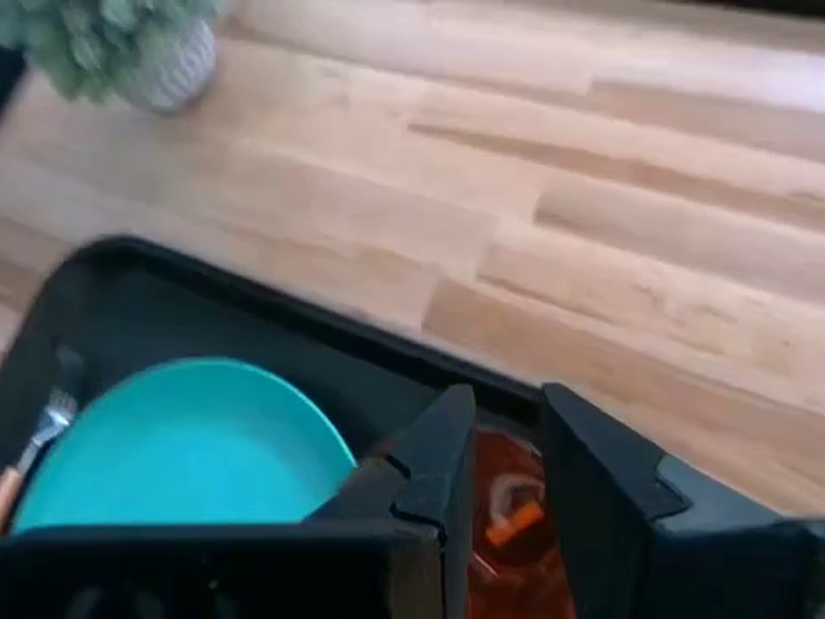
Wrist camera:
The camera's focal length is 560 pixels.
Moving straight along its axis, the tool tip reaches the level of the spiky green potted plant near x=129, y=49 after 32 cm.
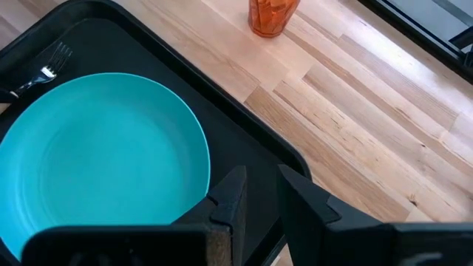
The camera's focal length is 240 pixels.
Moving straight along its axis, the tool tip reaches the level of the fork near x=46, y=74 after 25 cm.
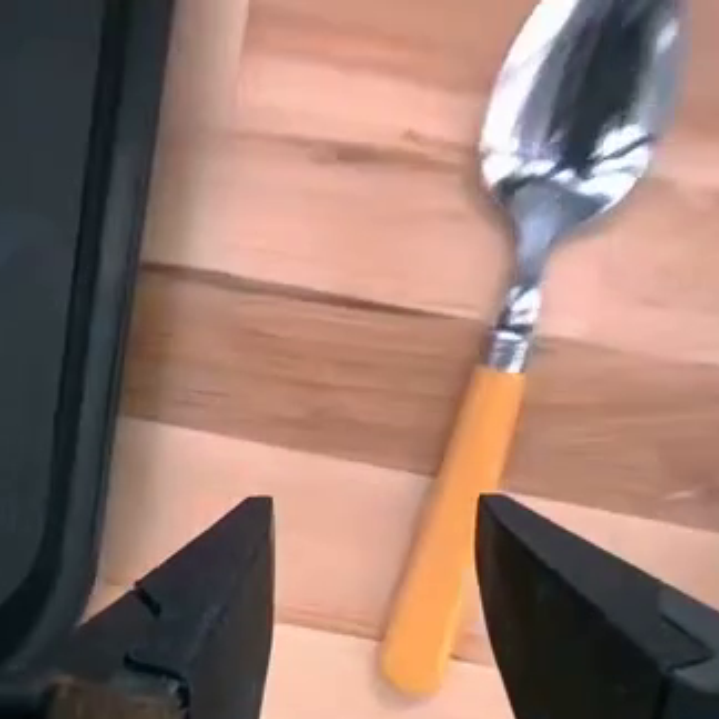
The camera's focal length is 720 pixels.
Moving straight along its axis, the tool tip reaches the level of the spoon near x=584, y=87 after 9 cm.
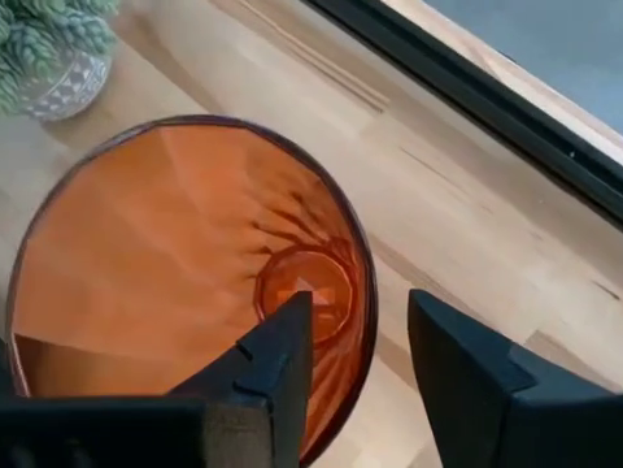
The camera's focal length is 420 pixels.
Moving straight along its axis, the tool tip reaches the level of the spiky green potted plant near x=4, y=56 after 12 cm.
